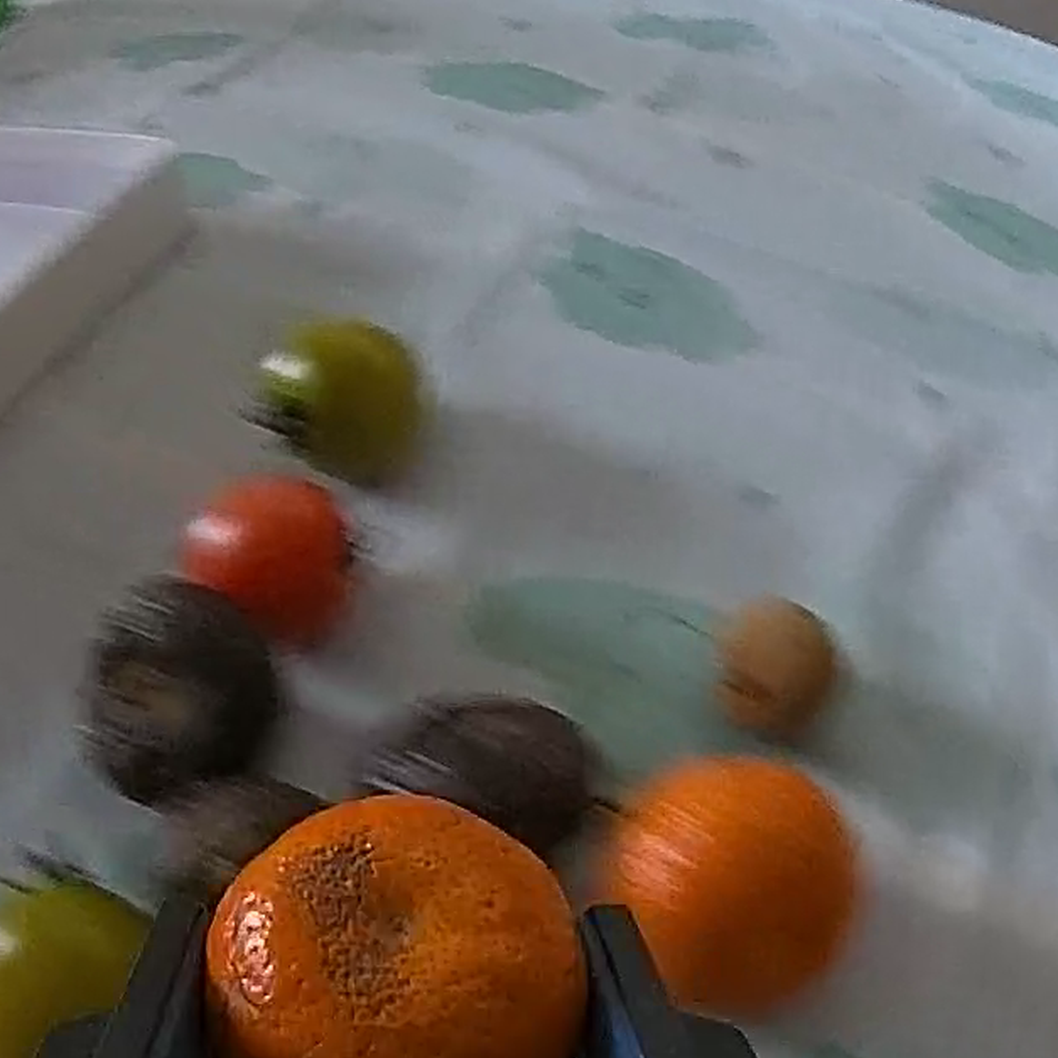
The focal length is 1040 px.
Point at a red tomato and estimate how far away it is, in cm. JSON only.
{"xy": [270, 545], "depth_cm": 18.7}
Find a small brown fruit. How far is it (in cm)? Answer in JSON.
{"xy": [777, 658], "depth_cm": 17.0}
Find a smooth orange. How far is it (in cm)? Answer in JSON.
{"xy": [392, 955], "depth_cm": 9.9}
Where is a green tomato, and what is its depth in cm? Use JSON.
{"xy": [54, 949], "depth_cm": 14.1}
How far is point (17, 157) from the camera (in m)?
0.307
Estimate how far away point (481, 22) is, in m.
0.379
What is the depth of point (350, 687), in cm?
19.8
